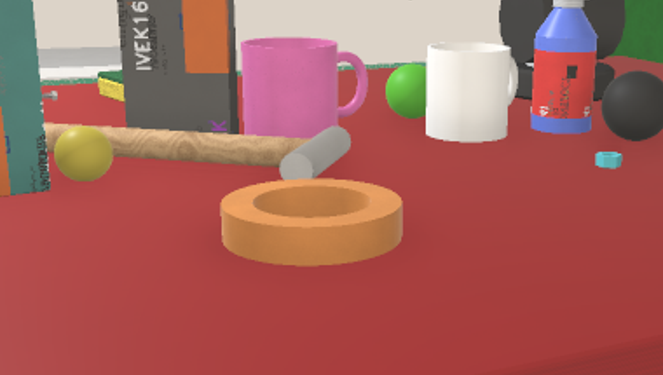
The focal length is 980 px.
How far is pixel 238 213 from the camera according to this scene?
610 millimetres

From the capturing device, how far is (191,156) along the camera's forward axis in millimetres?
833

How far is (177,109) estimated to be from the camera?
90.8 cm

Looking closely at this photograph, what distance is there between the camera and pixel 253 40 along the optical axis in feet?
3.062

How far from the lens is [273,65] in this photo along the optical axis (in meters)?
0.875

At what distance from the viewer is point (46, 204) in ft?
2.367

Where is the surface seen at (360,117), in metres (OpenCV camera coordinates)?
(0.031, -0.073, 1.039)

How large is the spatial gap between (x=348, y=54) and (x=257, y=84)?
0.100m

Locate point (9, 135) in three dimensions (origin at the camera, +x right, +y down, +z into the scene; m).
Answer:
(-0.230, -0.037, 0.736)

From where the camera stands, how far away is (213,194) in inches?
29.34

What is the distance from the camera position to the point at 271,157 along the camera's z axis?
0.813 m

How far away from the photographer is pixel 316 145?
791mm

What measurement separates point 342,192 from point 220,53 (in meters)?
0.275

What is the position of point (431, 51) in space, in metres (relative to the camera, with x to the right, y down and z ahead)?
(0.095, -0.128, 0.924)
